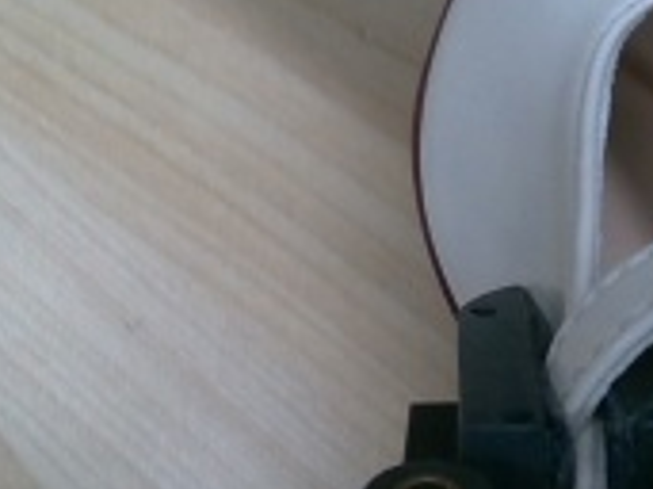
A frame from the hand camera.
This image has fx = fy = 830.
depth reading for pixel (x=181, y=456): 17.2 centimeters
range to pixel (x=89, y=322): 17.5 centimeters
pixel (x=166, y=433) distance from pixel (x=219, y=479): 1.4 centimeters
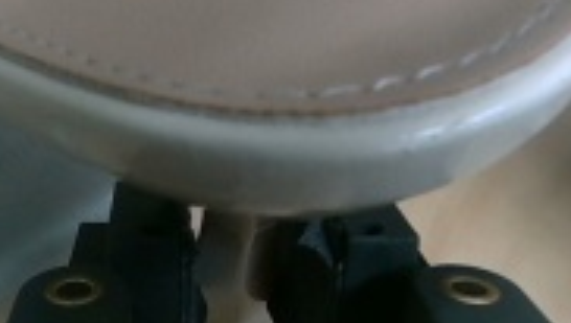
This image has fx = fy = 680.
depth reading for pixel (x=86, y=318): 7.0 centimeters
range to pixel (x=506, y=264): 17.4 centimeters
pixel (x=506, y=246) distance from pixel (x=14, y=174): 12.0 centimeters
